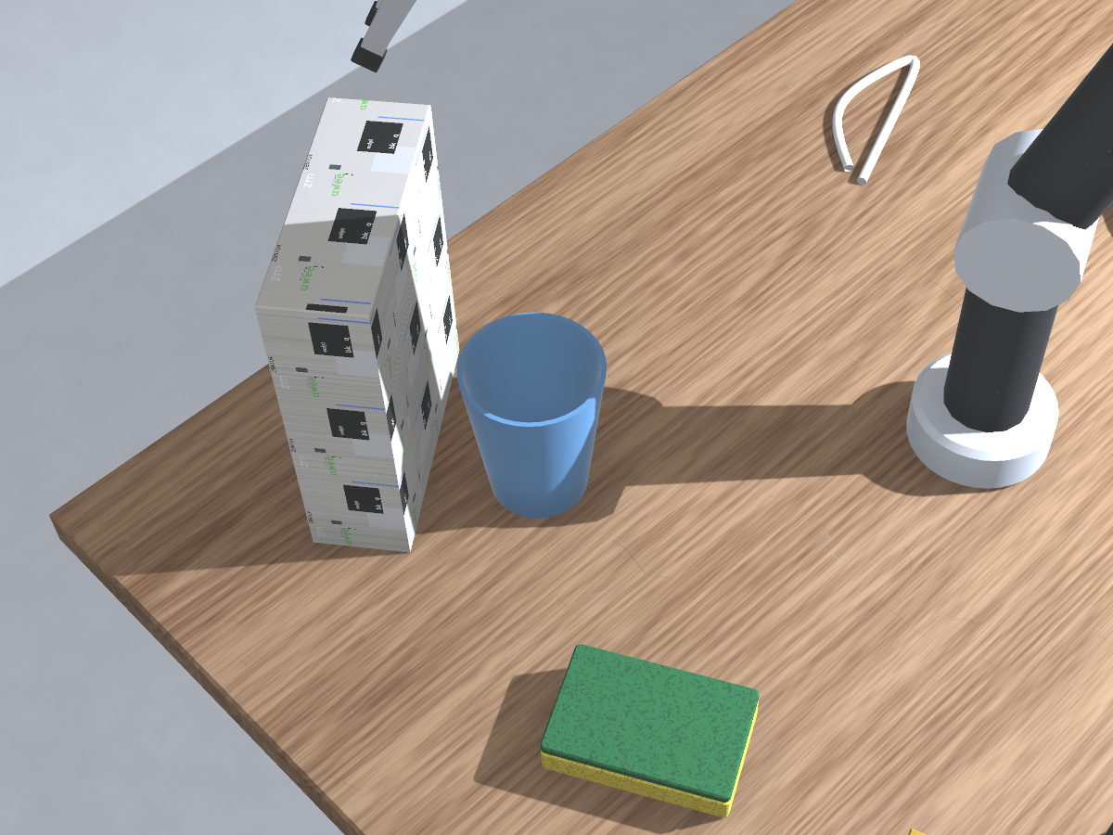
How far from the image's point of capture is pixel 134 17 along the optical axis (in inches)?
101.50

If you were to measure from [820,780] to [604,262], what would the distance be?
0.401 meters

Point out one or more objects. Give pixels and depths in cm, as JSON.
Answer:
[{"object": "box", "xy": [363, 322], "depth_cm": 86.8}, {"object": "sponge", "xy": [650, 729], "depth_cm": 92.0}]

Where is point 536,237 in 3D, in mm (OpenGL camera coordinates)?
(-14, 124, -1187)

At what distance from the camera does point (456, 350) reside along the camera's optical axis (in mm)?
1115

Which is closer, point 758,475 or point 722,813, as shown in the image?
point 722,813

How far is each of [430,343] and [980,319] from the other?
317 millimetres

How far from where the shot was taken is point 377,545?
1.025m

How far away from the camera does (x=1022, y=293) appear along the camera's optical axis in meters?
0.915

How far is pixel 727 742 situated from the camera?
0.914m

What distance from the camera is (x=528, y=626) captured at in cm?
99.2

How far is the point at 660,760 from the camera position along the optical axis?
90.9 cm

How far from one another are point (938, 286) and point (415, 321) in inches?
14.75

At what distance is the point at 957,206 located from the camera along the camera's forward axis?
3.911 ft

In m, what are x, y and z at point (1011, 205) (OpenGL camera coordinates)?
(0.233, 0.109, -0.887)

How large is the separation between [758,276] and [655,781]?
389 millimetres

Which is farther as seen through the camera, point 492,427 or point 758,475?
point 758,475

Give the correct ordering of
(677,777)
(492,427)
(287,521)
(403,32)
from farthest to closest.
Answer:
1. (403,32)
2. (287,521)
3. (492,427)
4. (677,777)
